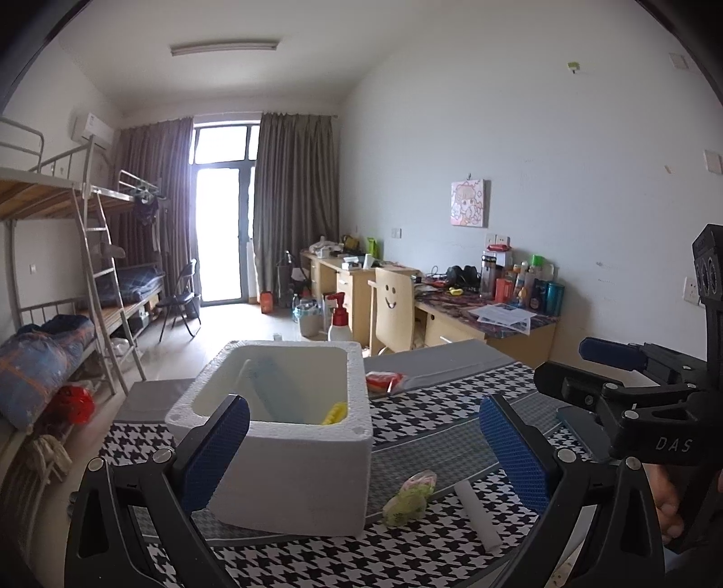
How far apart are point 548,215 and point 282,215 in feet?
10.640

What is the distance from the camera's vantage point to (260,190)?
326.4 centimetres

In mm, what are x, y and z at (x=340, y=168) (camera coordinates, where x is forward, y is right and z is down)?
(3556, -338, -2077)

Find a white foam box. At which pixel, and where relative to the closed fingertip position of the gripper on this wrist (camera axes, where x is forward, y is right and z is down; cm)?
[289, 434], offset (5.1, -5.3, 5.1)

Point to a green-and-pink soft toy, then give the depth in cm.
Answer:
(409, 495), 24.9 cm

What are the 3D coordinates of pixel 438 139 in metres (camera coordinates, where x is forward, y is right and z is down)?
(1.685, 0.543, -1.273)

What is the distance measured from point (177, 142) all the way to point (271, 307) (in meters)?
2.693

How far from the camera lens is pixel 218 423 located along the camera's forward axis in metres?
0.080

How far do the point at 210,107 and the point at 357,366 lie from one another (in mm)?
4227

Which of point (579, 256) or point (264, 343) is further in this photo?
point (579, 256)

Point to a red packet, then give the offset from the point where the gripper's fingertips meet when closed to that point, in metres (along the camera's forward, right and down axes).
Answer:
(384, 381), offset (0.386, 0.040, 0.091)

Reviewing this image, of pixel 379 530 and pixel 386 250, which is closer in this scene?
pixel 379 530

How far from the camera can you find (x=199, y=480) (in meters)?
0.061

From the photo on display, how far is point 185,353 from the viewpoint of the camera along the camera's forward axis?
7.034ft

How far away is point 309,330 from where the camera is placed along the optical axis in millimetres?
2729

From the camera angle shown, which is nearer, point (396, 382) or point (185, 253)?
point (396, 382)

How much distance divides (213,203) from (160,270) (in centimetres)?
115.5

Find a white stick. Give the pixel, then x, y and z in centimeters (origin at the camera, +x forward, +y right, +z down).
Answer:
(477, 516), at (24.1, 13.2, 23.3)

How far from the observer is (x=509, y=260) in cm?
130.6

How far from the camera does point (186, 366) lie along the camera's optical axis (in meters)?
1.957

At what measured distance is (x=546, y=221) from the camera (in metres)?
1.088
